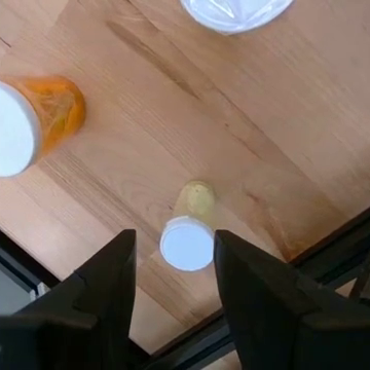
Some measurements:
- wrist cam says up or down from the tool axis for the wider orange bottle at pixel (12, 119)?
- Up
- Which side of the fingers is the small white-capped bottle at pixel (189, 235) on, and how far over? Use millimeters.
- 8 mm to the right
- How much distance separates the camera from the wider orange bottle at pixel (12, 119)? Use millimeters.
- 142 mm
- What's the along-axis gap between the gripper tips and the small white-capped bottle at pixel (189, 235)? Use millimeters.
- 38 mm
